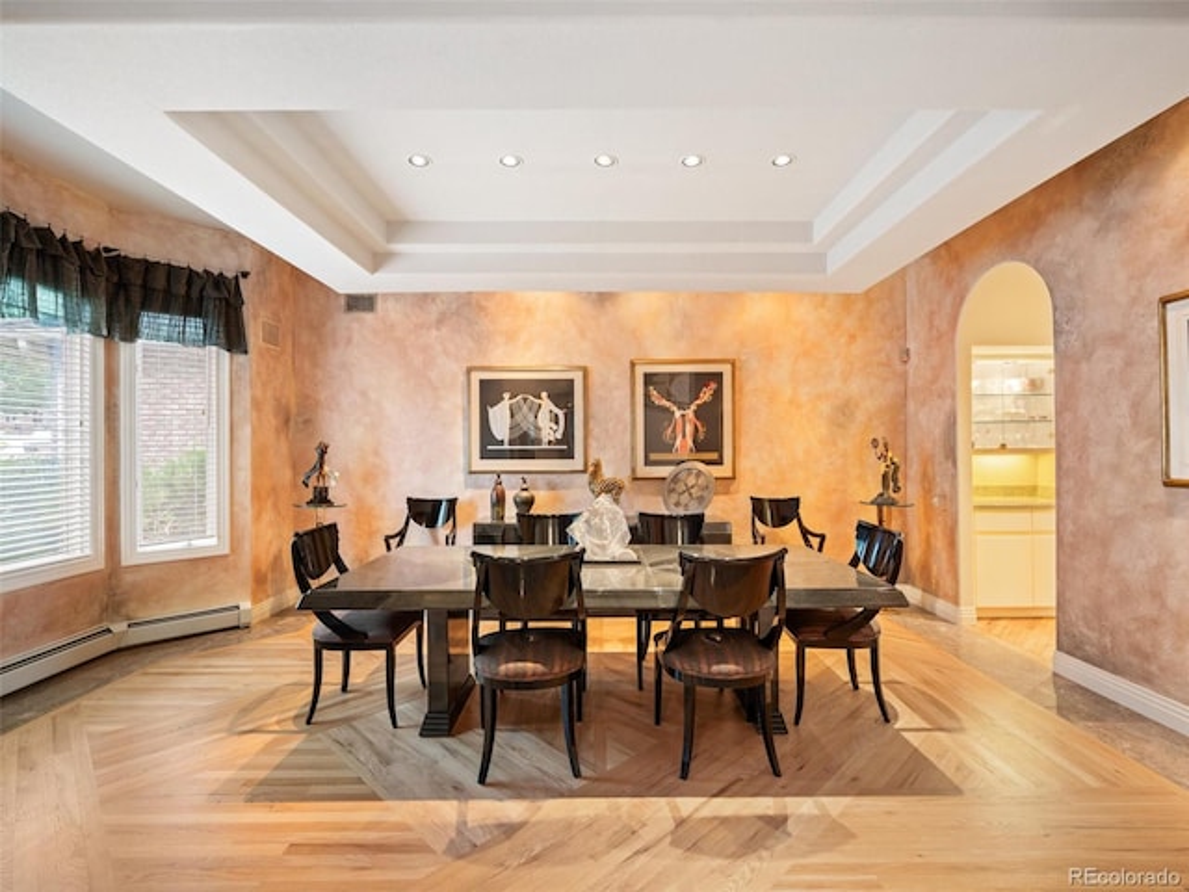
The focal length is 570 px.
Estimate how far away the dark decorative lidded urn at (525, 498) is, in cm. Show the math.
Endpoints: (521, 478), (530, 512)
Real span ~ 26.1 cm
Span in pixels = sqrt((530 - 521)**2 + (512 - 478)**2) = 35 px
Distance = focal length * real span / span in pixels = 570 * 26.1 / 35 = 425.1 cm
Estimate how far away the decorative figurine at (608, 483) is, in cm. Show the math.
Endpoints: (597, 458), (597, 498)
Real span ~ 21.3 cm
Span in pixels = 498 - 458 = 40 px
Distance = focal length * real span / span in pixels = 570 * 21.3 / 40 = 303.5 cm
